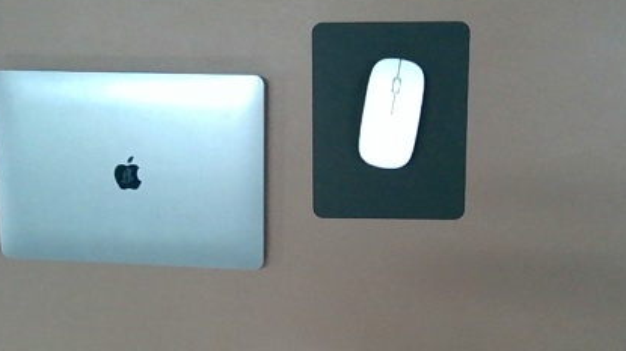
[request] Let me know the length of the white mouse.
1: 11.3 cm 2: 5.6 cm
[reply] 1
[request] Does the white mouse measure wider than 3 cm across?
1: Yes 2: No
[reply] 1
